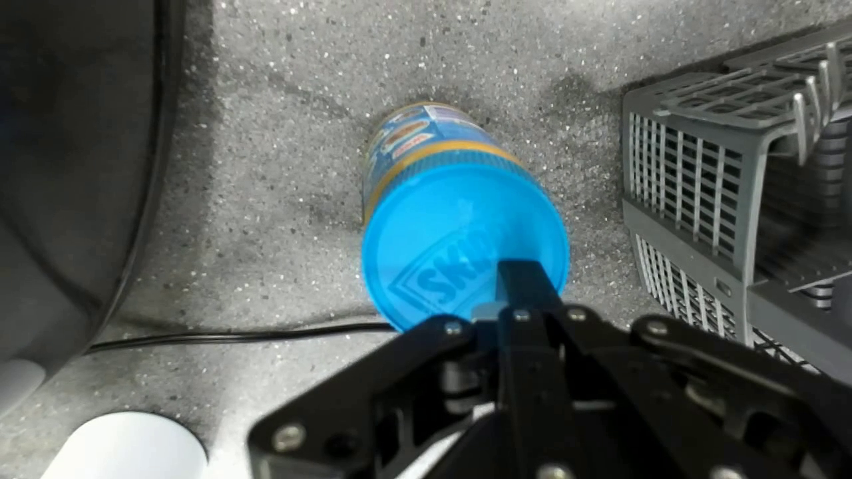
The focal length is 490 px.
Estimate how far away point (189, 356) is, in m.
0.32
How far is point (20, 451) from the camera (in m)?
0.33
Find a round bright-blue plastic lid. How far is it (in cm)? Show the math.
Position in the image: (466, 217)
Edges: (362, 266), (559, 215)
Size in pixels = sqrt((559 - 362)^2 + (266 - 215)^2) = 203 px
Physical size: about 6.9 cm
Distance = focal length * physical size / size in pixels = 490 * 6.9 / 203 = 16.7 cm
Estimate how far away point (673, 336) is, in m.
0.12
